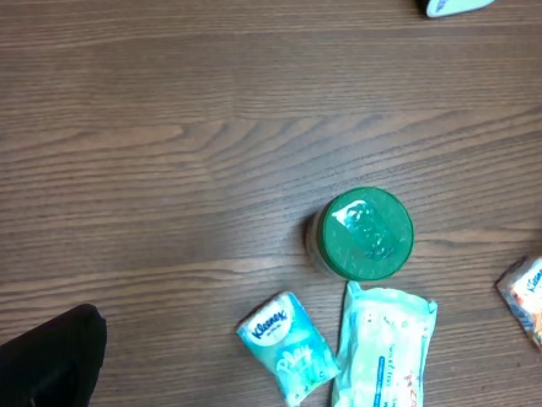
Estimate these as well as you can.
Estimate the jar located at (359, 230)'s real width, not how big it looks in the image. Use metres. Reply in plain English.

To grasp the jar located at (359, 230), the gripper must open about 0.068 metres.

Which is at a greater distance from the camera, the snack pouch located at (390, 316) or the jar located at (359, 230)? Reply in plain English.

From the camera's viewpoint, the farther of the snack pouch located at (390, 316) and the jar located at (359, 230) is the snack pouch.

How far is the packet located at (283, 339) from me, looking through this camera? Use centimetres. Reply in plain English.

The range from the camera to the packet located at (283, 339) is 30.1 centimetres.

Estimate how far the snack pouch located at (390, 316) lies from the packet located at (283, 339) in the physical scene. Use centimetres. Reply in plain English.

As the crow flies, the packet located at (283, 339) to the snack pouch located at (390, 316) is 8.9 centimetres.

